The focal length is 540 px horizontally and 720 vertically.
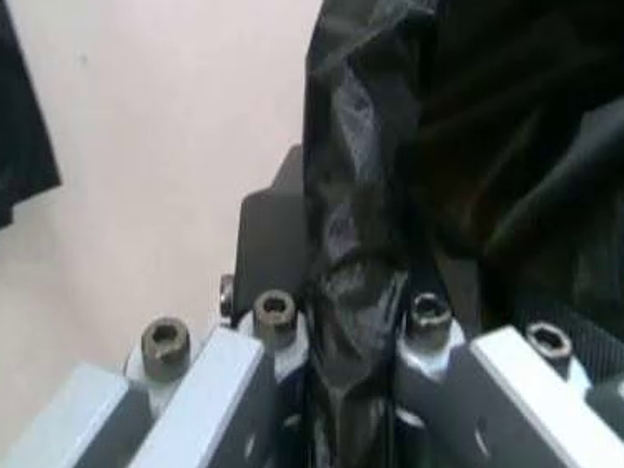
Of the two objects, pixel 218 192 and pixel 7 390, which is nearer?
pixel 7 390

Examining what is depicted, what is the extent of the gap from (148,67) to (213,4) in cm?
11.6

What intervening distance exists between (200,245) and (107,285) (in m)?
0.122

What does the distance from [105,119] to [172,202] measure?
0.102m

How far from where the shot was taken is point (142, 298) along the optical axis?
533 millimetres

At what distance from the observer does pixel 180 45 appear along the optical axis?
1.855 ft

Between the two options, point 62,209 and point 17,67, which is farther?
point 62,209

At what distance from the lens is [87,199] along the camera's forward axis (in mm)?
478

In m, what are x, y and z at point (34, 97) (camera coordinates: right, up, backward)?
(-0.197, 0.072, -0.364)

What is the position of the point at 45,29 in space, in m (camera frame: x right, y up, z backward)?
(-0.229, 0.132, -0.438)

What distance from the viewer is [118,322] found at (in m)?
0.511

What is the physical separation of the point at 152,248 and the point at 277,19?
0.985 ft

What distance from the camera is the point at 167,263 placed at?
559 mm

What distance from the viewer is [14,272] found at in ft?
1.397

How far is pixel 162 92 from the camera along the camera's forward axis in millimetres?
546

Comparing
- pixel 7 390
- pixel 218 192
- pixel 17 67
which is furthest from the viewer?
pixel 218 192

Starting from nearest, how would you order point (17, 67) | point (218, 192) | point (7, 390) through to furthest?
point (17, 67), point (7, 390), point (218, 192)

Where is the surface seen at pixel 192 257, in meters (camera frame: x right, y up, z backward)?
(-0.132, -0.019, -0.588)

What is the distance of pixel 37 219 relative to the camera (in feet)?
1.445

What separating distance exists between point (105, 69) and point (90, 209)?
0.329 ft

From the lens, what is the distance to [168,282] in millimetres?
562

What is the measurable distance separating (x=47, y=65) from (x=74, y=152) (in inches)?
2.39
